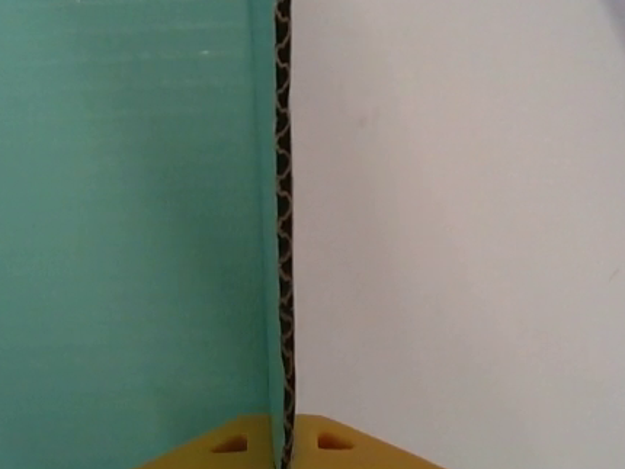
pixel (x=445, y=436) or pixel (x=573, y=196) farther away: Pixel (x=573, y=196)
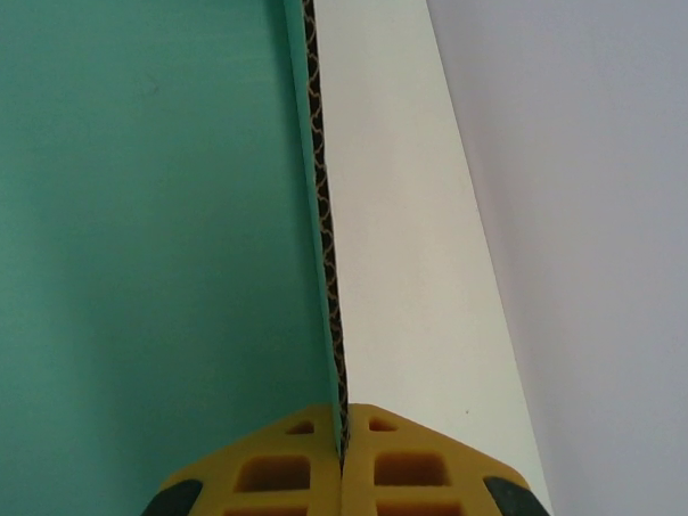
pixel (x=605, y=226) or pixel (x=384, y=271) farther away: Pixel (x=605, y=226)
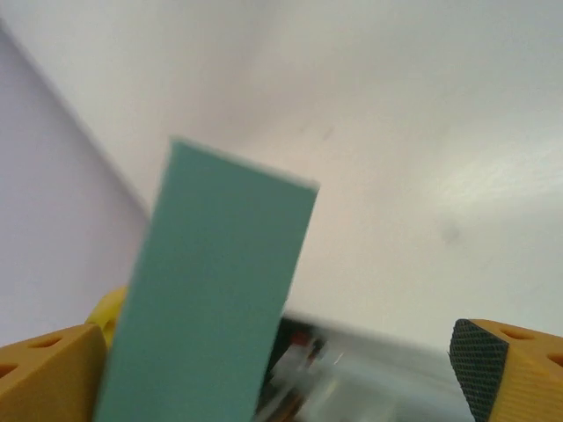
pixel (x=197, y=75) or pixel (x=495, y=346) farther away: Pixel (x=197, y=75)
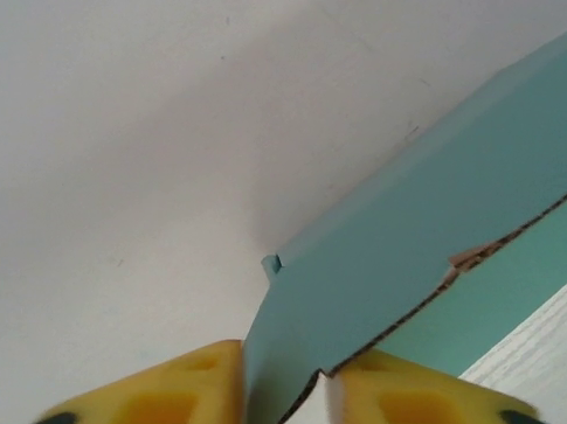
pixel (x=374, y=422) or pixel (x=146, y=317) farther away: Pixel (x=146, y=317)
